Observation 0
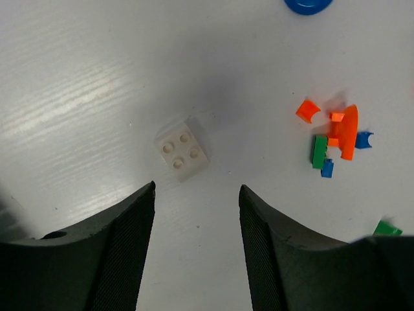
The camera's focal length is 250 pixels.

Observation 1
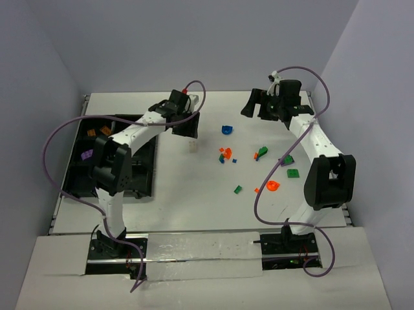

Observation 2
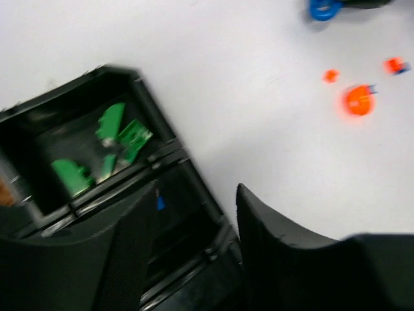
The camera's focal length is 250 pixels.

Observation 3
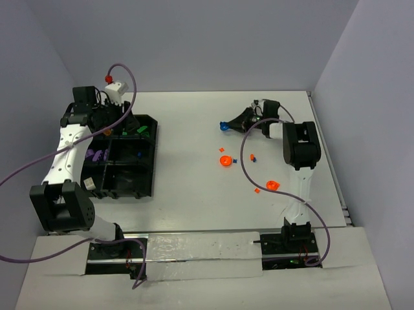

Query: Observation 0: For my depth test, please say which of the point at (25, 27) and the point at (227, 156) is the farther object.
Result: Farther: the point at (227, 156)
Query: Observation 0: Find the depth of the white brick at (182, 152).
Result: 0.228 metres, roughly.
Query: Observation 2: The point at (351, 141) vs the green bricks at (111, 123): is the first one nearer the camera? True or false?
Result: false
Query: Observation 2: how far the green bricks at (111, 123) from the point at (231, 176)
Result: Approximately 0.184 metres.
